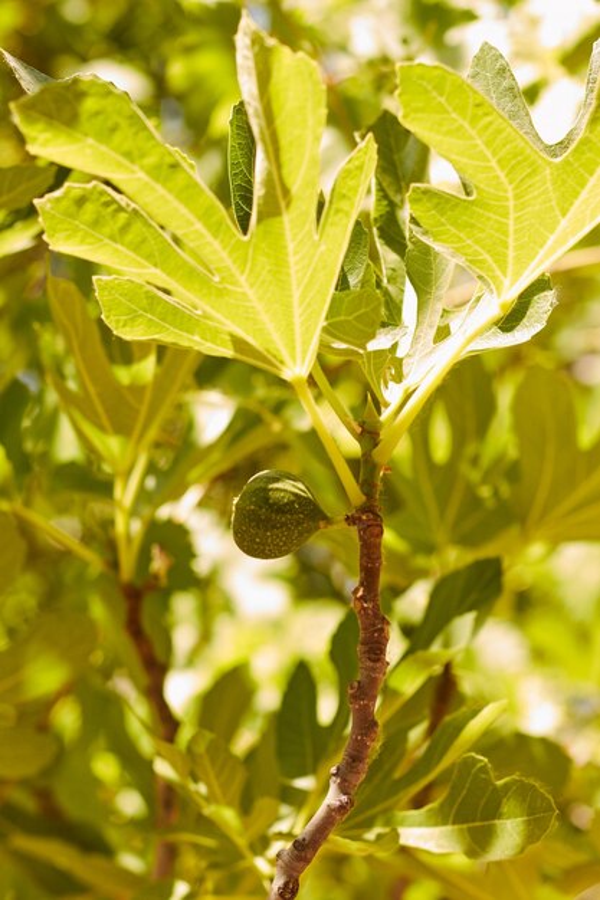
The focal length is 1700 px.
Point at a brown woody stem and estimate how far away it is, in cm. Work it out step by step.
Location: (158, 713)
Edges: (138, 587), (170, 871)
Apparent size = √((170 - 138)² + (871 - 587)²) = 286 px
Real size ≈ 16.0 cm
Distance = focal length × real size / apparent size = 1700 × 16.0 / 286 = 95.1 cm
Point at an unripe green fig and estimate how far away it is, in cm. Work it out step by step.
Location: (275, 515)
Edges: (233, 539), (311, 493)
Apparent size = √((311 - 233)² + (539 - 493)²) = 91 px
Real size ≈ 3.6 cm
Distance = focal length × real size / apparent size = 1700 × 3.6 / 91 = 67.3 cm
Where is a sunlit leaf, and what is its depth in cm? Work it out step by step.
Location: (207, 249)
Edges: (15, 108), (334, 286)
Apparent size = √((334 - 15)² + (286 - 108)²) = 365 px
Real size ≈ 13.5 cm
Distance = focal length × real size / apparent size = 1700 × 13.5 / 365 = 62.9 cm
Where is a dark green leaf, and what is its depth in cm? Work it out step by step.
Location: (300, 726)
Edges: (297, 777), (301, 662)
Apparent size = √((301 - 297)² + (777 - 662)²) = 115 px
Real size ≈ 6.1 cm
Distance = focal length × real size / apparent size = 1700 × 6.1 / 115 = 90.2 cm
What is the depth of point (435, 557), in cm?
104.5
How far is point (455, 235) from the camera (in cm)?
65.5
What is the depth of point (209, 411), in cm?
105.9
